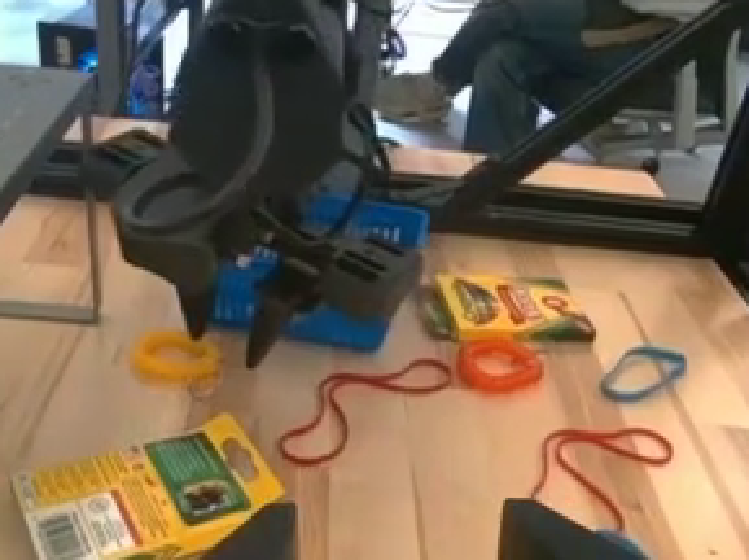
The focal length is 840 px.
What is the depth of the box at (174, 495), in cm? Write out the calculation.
Real size ≈ 11.5 cm
Endpoints: (30, 537), (269, 468)
Size in pixels = sqrt((269 - 30)^2 + (537 - 468)^2) = 249 px
Distance = focal length * real size / size in pixels = 840 * 11.5 / 249 = 38.8 cm
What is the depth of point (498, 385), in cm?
51.5
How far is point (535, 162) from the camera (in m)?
0.658
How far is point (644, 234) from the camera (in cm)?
69.3
